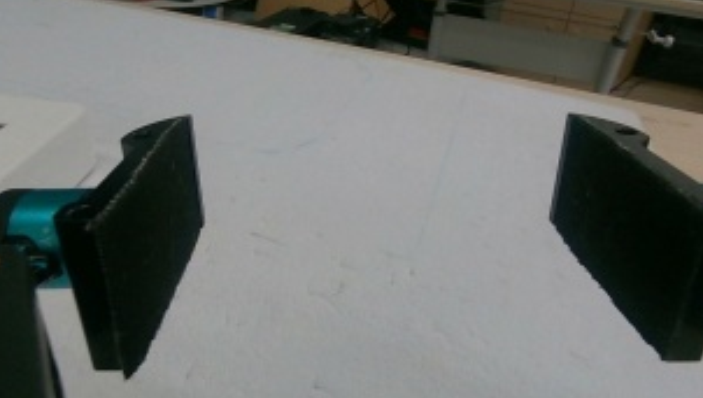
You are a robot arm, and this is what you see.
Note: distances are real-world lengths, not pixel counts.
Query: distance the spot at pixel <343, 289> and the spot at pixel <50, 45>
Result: 0.32 m
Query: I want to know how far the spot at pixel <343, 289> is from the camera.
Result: 0.19 m
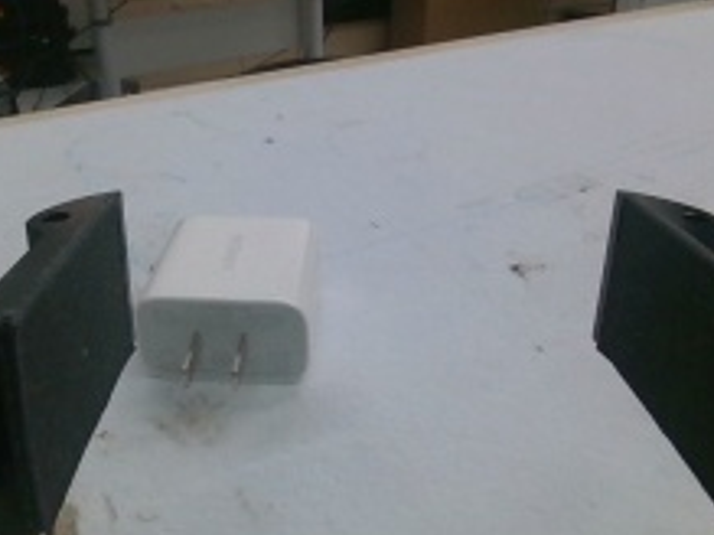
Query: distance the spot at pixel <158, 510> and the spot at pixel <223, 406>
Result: 0.04 m
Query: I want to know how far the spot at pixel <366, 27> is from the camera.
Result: 2.76 m
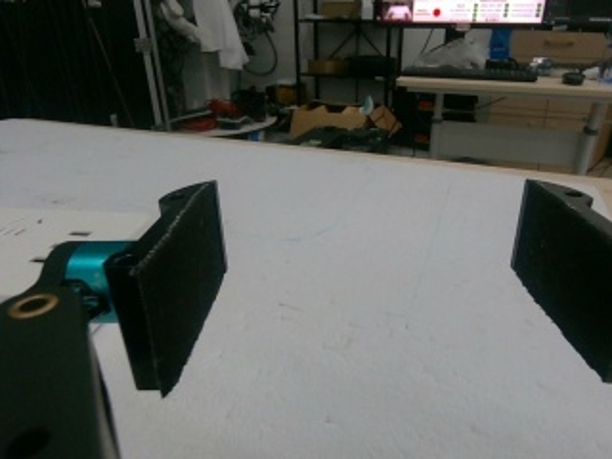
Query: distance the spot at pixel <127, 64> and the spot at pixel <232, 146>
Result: 2.21 m
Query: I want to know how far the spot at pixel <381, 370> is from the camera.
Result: 0.18 m
